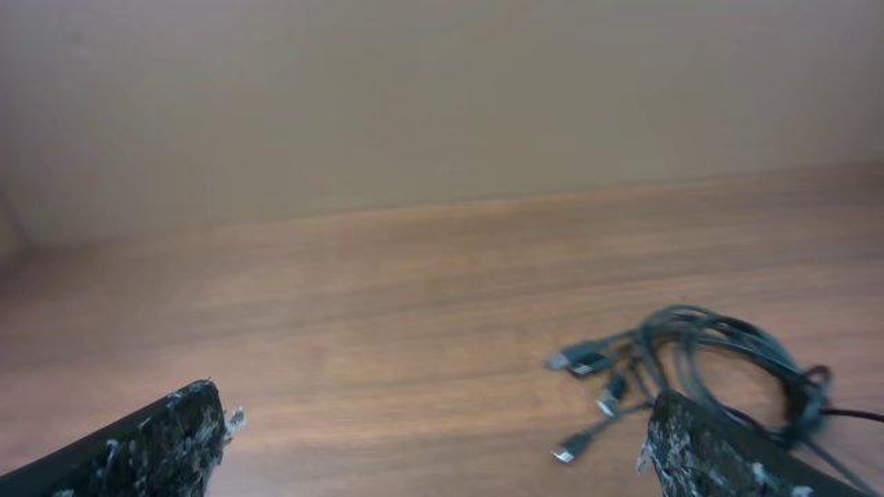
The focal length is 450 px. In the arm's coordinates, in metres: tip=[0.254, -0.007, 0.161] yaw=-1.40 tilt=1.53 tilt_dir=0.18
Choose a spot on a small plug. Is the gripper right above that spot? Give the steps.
Small plug: pixel (615, 388)
Where the gripper would land: below the image
Gap right in the image: about 0.106 m
Gap up in the image: about 0.162 m
Image right, in the arm's axes = (cos(yaw), sin(yaw)) = (cos(-1.40), sin(-1.40)) = (0.170, -0.985)
Image up, in the arm's axes = (-sin(yaw), cos(yaw)) = (0.985, 0.170)
Move = gap right * image right + gap up * image up = 0.106 * (0.170, -0.985) + 0.162 * (0.985, 0.170) = (0.178, -0.077) m
Goal = tip + move = (0.254, -0.007) + (0.178, -0.077) = (0.432, -0.084) m
Distance to move = sqrt(0.178^2 + (-0.077)^2) = 0.194 m
Lined up (within 0.02 m)? 0.194 >= 0.02, so no
